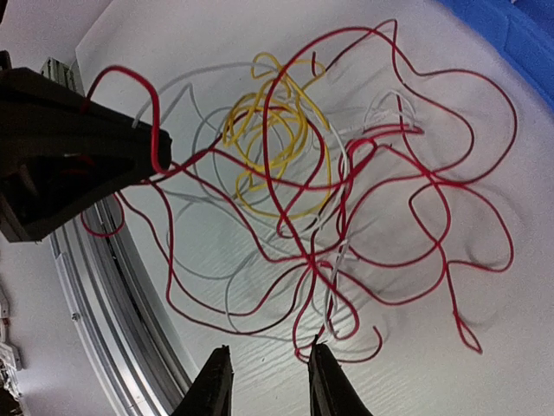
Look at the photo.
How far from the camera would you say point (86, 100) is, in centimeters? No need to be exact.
~10cm
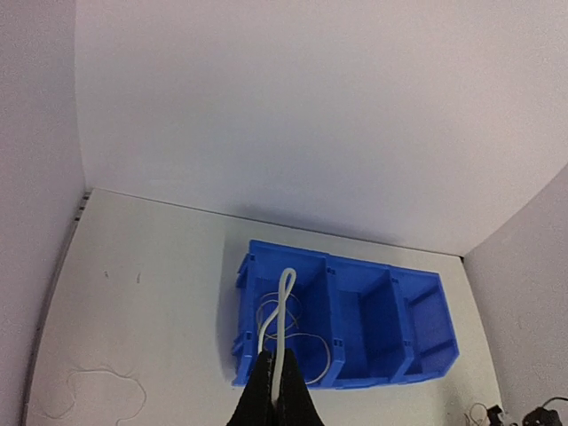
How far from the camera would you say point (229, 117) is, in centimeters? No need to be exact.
~49cm
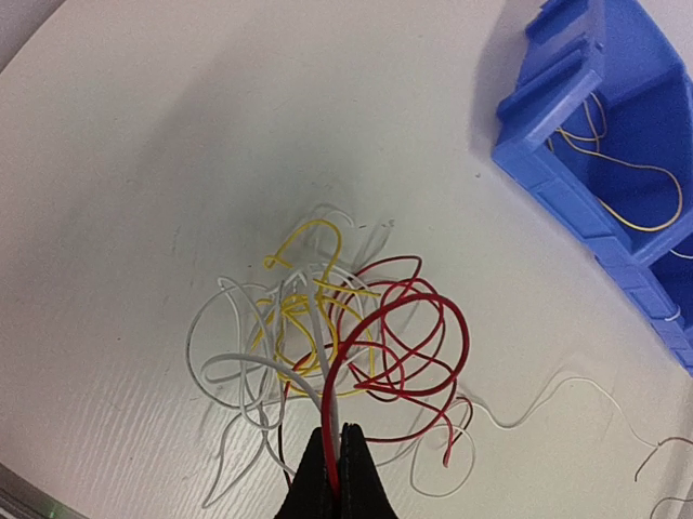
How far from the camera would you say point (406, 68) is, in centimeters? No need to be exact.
~25cm
